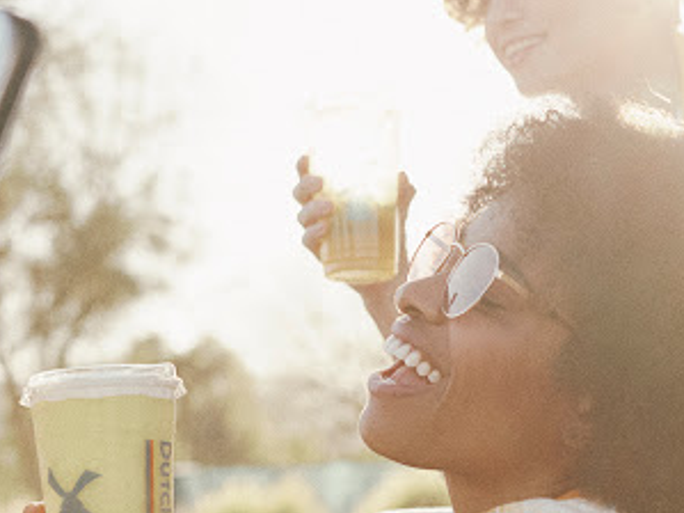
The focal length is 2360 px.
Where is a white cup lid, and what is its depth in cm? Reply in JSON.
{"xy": [104, 383], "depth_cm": 154.8}
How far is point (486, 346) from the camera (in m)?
1.656
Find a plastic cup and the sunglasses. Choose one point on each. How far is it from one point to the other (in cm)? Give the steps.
Plastic cup: pixel (108, 488), depth: about 155.2 cm
Sunglasses: pixel (465, 271), depth: about 167.5 cm
Offset in the image plane: about 27.8 cm
Depth offset = 167.5 - 155.2 = 12.3 cm
Distance = sqrt(offset in the image plane^2 + depth offset^2) = sqrt(27.8^2 + 12.3^2) = 30.4 cm
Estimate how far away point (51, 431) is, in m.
1.563
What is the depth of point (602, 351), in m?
1.657
